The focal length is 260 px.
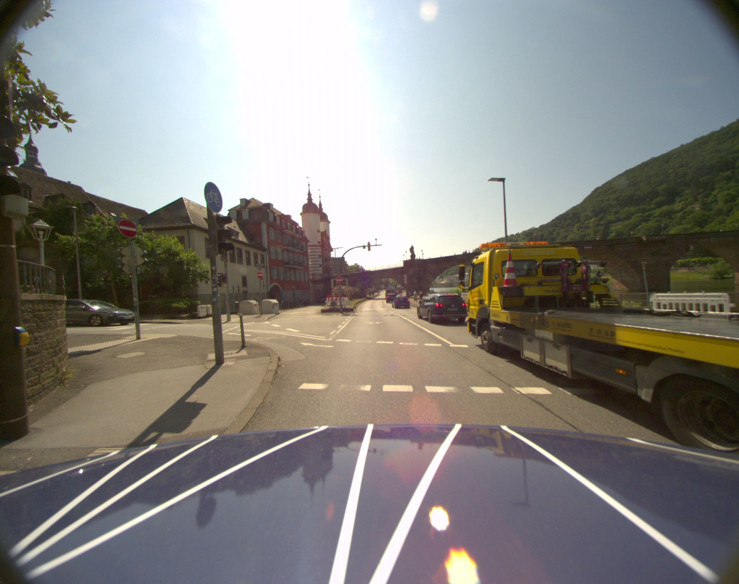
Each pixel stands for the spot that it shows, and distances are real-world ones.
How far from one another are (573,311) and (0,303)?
8005mm

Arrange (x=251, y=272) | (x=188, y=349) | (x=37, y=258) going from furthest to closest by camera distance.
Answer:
(x=251, y=272) → (x=37, y=258) → (x=188, y=349)

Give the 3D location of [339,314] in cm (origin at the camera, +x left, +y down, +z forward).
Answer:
(284, 178, 2368)

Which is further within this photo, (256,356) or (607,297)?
(256,356)

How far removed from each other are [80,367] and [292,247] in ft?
162

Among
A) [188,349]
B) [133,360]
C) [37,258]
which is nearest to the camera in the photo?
[133,360]

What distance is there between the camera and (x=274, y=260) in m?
48.3

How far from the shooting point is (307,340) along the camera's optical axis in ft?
30.7

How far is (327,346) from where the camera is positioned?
812 centimetres

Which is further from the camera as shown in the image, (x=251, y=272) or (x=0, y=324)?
(x=251, y=272)

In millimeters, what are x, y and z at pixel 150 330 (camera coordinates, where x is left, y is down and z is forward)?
(10894, 1762, 12813)

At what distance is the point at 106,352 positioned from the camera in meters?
7.54

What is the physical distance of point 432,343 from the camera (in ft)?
27.2

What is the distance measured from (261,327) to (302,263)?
4931 cm

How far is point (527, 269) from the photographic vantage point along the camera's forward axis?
5.19 meters

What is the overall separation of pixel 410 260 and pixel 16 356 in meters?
66.3

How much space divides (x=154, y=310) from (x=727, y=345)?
1004 inches

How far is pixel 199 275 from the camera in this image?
76.6 feet

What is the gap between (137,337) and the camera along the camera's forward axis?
10.3 meters

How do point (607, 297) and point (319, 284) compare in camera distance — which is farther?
point (319, 284)

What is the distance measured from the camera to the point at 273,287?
4903 cm

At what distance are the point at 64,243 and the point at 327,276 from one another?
5495 cm

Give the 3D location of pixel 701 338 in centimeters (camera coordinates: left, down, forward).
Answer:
(-393, 52, 308)
